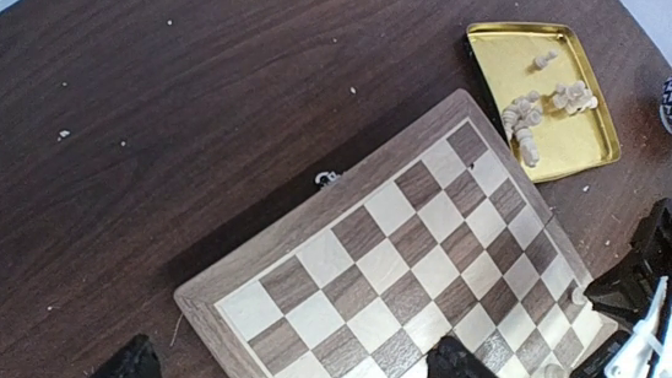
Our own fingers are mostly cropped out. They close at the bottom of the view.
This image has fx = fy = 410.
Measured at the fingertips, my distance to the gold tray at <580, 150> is 423 millimeters.
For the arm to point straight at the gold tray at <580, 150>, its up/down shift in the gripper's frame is 69 millimeters down.
